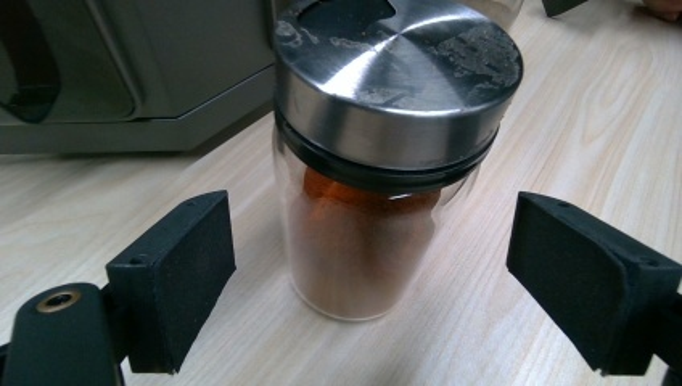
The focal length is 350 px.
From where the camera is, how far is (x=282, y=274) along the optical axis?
0.476 feet

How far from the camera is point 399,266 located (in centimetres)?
10.4

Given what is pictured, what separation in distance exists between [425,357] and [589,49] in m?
0.299

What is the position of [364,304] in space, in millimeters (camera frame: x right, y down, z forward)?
(8, 39, 121)

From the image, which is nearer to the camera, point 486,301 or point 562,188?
point 486,301

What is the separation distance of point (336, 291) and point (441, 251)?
0.060 m

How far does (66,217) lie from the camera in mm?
162

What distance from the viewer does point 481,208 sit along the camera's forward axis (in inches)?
6.75

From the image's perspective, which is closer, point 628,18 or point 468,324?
point 468,324

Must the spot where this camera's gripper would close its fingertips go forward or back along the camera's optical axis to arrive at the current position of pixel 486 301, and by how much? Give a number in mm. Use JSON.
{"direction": "forward", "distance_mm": 28}

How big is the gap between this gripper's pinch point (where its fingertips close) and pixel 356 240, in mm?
23

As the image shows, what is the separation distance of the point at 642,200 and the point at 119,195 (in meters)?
0.269

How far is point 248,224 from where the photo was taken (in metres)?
0.161

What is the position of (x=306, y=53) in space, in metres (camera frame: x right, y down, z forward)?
(-0.007, -0.029, 0.073)

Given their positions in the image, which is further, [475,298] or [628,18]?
[628,18]

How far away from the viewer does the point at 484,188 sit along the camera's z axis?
7.08 inches

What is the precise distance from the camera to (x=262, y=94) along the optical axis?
0.707 feet

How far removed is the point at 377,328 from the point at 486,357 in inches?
1.61

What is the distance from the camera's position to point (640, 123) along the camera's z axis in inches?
8.92

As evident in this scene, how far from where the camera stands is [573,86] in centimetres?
24.8

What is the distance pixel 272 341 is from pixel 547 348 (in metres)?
0.103

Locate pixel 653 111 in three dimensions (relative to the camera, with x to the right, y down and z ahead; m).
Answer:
(0.213, -0.056, 0.236)

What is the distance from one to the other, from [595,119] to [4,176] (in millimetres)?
343

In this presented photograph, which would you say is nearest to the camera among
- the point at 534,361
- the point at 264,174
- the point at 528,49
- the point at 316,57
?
the point at 316,57

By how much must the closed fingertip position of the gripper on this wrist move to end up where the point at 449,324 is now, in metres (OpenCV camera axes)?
(0.032, 0.043, 0.021)

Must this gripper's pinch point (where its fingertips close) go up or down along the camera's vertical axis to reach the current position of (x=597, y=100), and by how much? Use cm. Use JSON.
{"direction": "up", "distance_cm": 7.2}

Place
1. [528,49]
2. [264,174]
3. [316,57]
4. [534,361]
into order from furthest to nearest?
[528,49] > [264,174] > [534,361] > [316,57]
